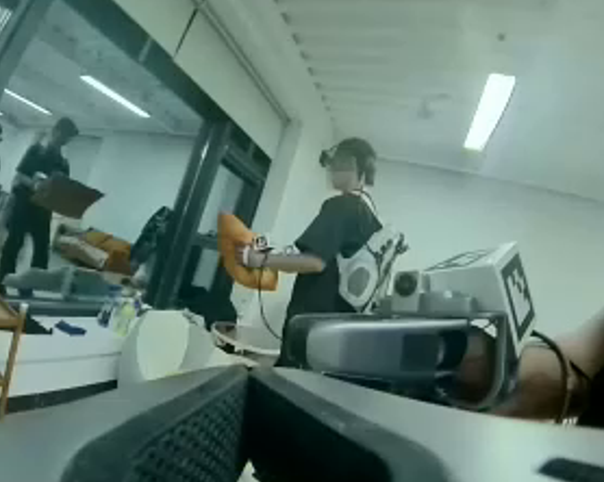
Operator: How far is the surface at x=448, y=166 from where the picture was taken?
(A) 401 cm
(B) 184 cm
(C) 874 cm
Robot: A
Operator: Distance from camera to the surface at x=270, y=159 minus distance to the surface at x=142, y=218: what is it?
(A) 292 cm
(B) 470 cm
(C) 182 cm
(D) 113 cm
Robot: D
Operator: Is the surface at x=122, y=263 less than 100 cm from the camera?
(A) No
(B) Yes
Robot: A
